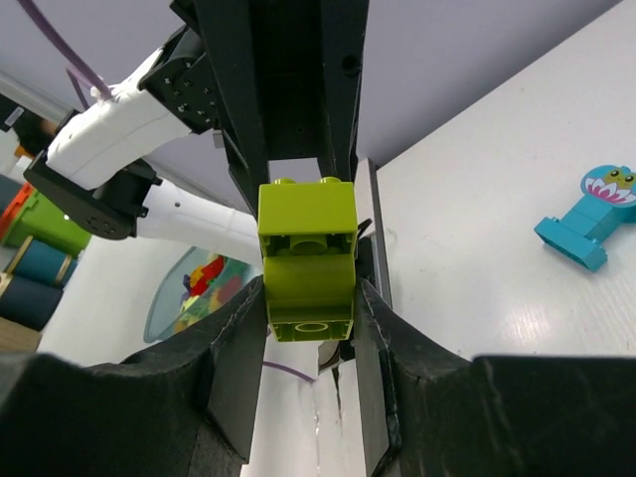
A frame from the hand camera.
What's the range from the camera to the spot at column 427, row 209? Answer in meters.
Roughly 0.595 m from the viewpoint.
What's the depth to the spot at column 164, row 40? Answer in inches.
Depth: 23.1 in.
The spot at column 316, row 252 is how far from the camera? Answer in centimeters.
Roughly 13.5 cm.
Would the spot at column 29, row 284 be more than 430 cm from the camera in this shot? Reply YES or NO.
NO.
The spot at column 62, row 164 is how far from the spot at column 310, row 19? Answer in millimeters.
Roughly 350 mm.
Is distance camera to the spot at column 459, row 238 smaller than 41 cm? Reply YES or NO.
NO.
